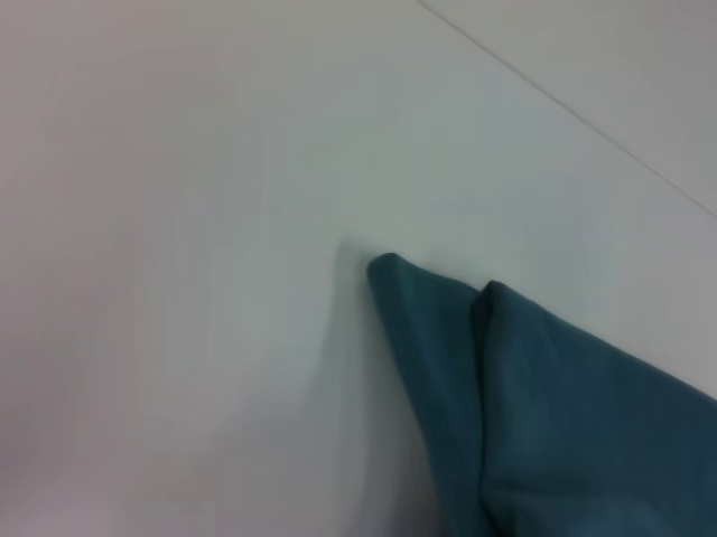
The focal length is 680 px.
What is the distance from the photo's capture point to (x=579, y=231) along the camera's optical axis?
341 millimetres

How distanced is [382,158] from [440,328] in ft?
0.258

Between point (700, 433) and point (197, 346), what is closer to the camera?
point (197, 346)

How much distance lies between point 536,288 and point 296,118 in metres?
0.131

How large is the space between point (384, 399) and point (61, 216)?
0.127 metres

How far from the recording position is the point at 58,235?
0.214 metres

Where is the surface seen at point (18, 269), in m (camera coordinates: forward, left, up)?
(0.204, 0.099, 0.001)

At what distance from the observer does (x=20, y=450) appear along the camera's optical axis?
18.8cm

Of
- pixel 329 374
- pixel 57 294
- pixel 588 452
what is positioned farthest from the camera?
pixel 588 452

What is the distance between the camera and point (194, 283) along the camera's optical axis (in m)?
0.230

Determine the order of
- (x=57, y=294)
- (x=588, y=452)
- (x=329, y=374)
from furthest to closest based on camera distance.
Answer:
(x=588, y=452) > (x=329, y=374) > (x=57, y=294)

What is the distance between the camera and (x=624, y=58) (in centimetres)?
42.2

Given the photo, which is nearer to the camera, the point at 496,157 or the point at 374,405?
the point at 374,405

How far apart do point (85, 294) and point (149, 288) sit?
19 millimetres

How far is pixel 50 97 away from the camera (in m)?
0.229

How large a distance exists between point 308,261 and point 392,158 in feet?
0.230

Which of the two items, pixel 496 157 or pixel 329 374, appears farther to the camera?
pixel 496 157

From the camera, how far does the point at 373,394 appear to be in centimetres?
24.9

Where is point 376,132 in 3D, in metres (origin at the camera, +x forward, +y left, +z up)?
(0.297, -0.011, 0.061)

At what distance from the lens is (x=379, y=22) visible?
0.324 m

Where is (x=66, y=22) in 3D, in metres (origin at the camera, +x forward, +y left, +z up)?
(0.242, 0.100, 0.088)

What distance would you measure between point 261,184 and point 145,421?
0.321ft

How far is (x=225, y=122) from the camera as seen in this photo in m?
0.260
